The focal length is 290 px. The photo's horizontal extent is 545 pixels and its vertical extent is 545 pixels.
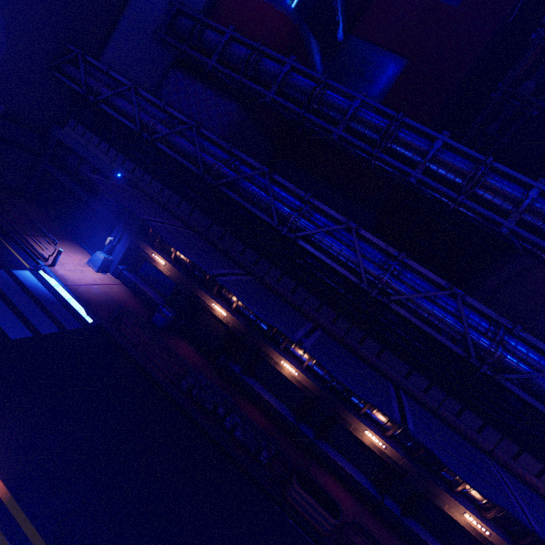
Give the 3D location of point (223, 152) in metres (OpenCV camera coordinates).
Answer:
(-2.76, -6.74, 16.45)

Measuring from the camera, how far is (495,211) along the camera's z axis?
51.7ft

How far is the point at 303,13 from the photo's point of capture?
68.0 ft

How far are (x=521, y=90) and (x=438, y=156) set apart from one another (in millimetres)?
8731

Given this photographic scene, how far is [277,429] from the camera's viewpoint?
15.1 meters

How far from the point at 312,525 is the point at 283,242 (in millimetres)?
12640

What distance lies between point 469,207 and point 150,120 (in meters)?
18.2

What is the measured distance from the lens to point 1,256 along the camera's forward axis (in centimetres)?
1468

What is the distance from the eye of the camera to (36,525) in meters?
7.07

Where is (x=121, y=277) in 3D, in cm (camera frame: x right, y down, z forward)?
(-961, 29, 1885)

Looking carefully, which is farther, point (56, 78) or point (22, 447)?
point (56, 78)

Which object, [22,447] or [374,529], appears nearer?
[22,447]

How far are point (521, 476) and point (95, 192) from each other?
27834 mm

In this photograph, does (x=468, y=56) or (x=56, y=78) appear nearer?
(x=56, y=78)

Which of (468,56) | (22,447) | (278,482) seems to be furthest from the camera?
(468,56)

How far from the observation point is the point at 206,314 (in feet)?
57.7

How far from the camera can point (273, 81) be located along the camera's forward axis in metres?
18.4

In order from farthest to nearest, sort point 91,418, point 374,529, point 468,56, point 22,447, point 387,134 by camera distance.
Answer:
point 468,56
point 387,134
point 374,529
point 91,418
point 22,447

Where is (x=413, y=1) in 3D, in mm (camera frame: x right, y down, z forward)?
(12085, -23266, 24659)

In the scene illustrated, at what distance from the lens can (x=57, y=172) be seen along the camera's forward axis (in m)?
20.5

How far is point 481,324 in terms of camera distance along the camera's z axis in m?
12.3

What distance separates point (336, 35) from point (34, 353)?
3136 cm

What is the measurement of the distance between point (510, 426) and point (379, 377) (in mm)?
9466
